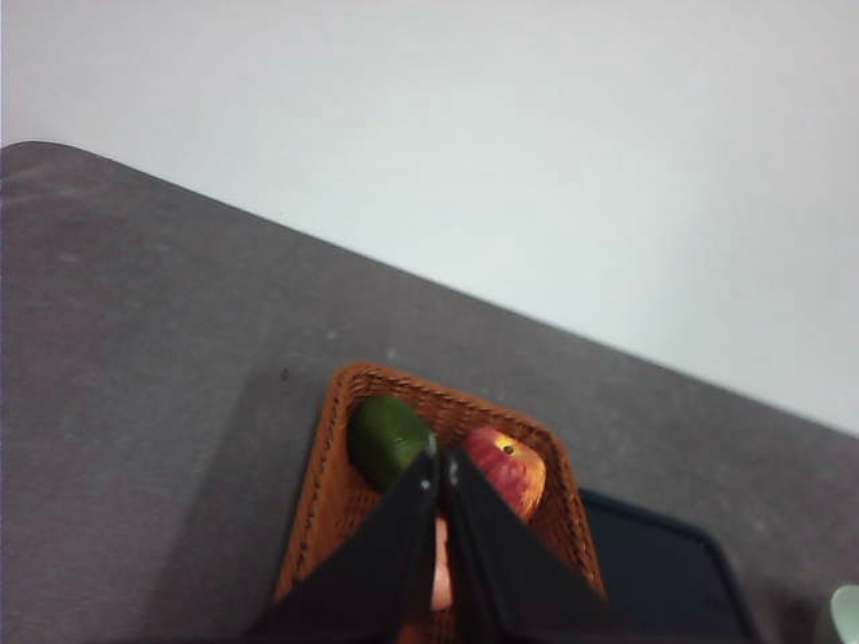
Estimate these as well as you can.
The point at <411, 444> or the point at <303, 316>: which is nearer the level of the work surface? It's the point at <303, 316>.
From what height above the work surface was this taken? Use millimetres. It's 340 millimetres up.
